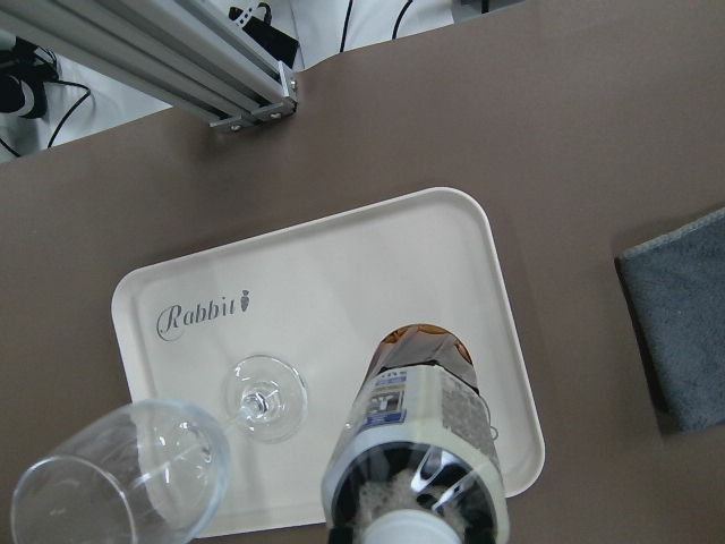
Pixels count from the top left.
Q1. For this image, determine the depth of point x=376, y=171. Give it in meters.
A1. Around 0.386 meters

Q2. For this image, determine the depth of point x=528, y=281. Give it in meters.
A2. Around 0.365 meters

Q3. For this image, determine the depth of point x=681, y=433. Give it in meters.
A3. Around 0.347 meters

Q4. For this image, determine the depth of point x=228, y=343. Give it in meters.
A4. Around 0.417 meters

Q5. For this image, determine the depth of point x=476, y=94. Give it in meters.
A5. Around 0.368 meters

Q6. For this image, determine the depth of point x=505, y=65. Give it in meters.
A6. Around 0.363 meters

